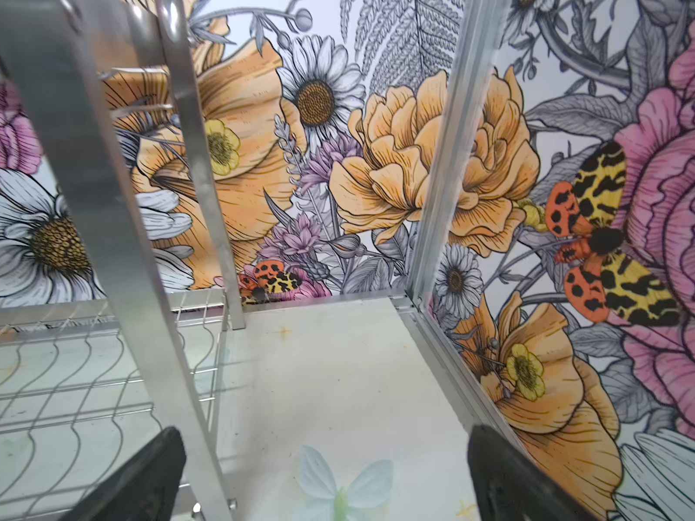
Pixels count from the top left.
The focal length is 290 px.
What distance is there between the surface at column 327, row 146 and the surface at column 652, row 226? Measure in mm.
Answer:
Roughly 356 mm.
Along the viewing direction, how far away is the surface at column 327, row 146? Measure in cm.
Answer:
Roughly 43.8 cm.
